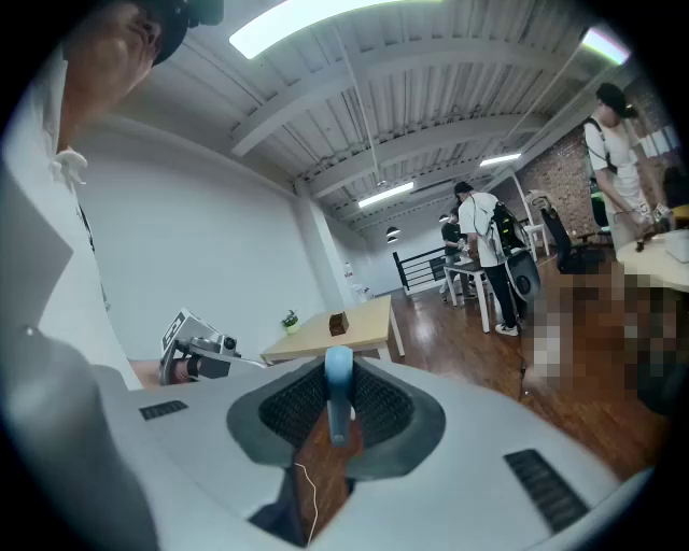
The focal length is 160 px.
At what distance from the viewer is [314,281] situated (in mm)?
2271

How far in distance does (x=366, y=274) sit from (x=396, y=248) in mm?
1235

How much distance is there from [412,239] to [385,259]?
3.366ft

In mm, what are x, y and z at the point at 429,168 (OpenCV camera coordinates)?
(2018, -2480, 3090)

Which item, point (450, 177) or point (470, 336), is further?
point (450, 177)

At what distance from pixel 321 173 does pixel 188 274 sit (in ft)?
8.027

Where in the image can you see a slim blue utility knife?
(337, 400)

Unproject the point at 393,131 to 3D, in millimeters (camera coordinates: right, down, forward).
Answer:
(767, -2113, 1869)

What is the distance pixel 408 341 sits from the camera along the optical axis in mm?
1910

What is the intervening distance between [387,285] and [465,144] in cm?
416.3

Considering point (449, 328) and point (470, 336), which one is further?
point (449, 328)

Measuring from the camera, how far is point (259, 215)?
1607mm

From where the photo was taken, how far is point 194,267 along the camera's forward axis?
872mm

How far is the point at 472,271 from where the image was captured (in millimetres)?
1365

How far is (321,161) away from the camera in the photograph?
219.1cm

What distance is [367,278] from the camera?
4.920 meters

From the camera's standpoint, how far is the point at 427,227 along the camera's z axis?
4455 millimetres

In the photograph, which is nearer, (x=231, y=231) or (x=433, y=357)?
(x=231, y=231)
